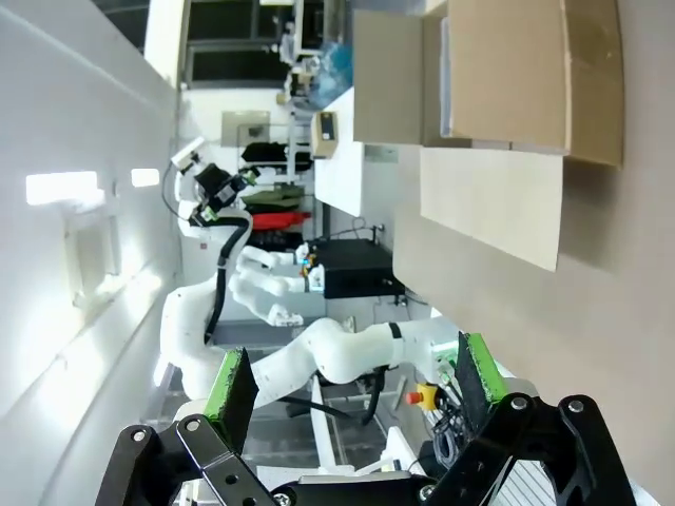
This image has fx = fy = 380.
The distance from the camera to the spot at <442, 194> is 2.0 feet.
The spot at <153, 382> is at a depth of 12.6 feet.
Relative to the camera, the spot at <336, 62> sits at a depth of 12.4 feet.
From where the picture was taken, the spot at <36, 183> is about 6.2 feet away.
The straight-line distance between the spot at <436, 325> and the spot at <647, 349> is 2.2 feet.
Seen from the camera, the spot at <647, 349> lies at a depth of 1.0 feet.
